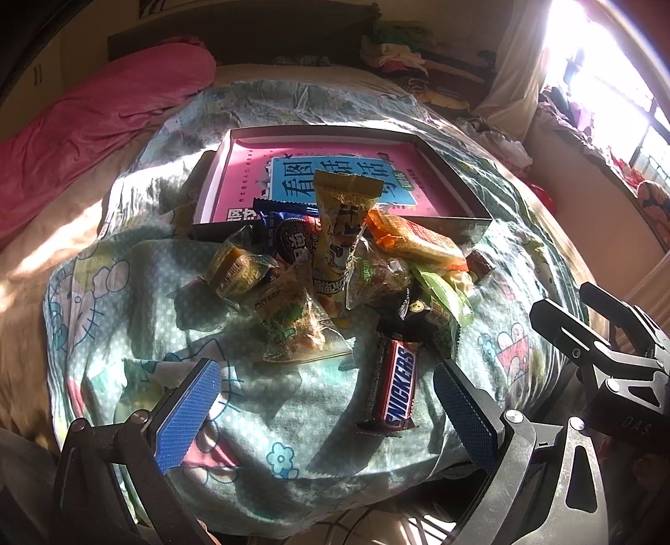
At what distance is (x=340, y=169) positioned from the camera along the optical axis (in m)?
0.308

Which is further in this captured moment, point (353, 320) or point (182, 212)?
point (182, 212)

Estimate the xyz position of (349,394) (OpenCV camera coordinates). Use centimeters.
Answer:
(1.3, 7.2, 16.4)

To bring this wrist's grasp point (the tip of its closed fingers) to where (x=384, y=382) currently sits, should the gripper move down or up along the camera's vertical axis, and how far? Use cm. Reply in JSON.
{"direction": "down", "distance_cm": 2.8}

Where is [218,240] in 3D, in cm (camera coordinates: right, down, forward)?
(-9.3, -3.9, 19.9)

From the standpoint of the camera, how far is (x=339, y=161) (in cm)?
32.1

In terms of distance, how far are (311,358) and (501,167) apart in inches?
23.83

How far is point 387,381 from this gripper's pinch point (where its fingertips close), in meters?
0.054

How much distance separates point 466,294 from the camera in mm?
203

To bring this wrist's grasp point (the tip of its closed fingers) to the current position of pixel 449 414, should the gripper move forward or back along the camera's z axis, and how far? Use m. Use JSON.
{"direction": "back", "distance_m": 0.040}

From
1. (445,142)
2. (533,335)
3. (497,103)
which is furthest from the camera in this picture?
(497,103)

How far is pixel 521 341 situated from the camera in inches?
7.97

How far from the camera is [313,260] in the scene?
0.173 meters

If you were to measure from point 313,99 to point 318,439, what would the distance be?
65.6 cm

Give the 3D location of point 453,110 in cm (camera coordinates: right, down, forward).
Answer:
(82.2, -117.6, 127.9)

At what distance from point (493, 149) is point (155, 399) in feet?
5.285

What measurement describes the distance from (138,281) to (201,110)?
0.524 m

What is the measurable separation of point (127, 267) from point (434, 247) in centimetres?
26.9

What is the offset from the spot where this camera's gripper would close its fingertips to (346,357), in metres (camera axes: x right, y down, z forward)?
(0.012, 0.014, 0.046)

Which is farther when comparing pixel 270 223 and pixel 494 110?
pixel 494 110

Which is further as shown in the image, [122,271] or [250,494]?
[122,271]

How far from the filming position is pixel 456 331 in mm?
193

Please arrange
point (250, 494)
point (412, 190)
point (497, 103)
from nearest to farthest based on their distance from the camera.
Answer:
point (250, 494) < point (412, 190) < point (497, 103)

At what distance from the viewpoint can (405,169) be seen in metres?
0.332

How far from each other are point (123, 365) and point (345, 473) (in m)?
0.176

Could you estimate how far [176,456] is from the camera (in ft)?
0.201

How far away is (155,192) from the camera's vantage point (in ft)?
0.842
